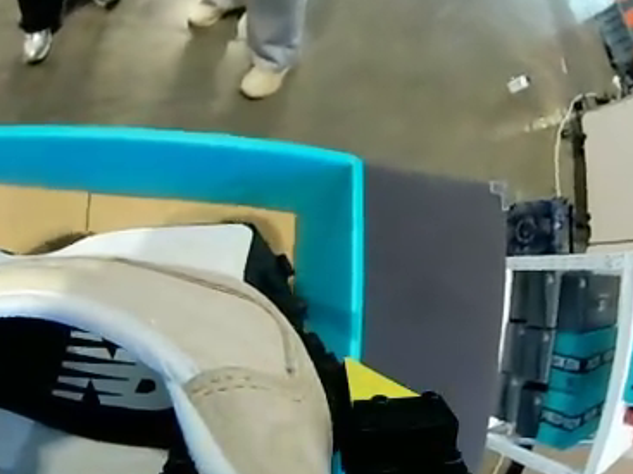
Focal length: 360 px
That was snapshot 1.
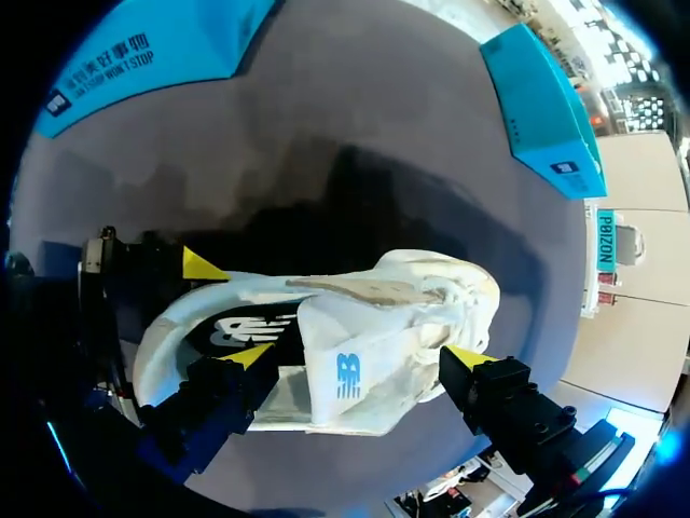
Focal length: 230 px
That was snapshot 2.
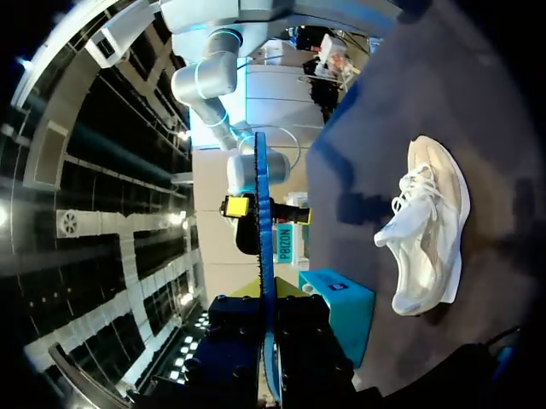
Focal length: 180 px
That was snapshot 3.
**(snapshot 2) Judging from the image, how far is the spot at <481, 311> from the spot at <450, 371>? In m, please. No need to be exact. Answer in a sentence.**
That's roughly 0.1 meters.

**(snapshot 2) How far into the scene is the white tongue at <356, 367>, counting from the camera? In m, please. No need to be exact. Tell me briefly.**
0.1 meters, roughly.

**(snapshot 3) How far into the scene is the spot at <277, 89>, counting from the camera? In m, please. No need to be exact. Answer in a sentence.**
It's about 2.2 meters away.

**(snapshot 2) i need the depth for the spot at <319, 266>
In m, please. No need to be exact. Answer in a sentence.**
It's about 0.2 meters away.

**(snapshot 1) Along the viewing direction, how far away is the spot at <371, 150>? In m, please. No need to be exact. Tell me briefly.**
Depth: 1.3 meters.

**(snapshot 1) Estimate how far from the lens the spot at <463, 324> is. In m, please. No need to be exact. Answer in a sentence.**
Its depth is about 0.4 meters.

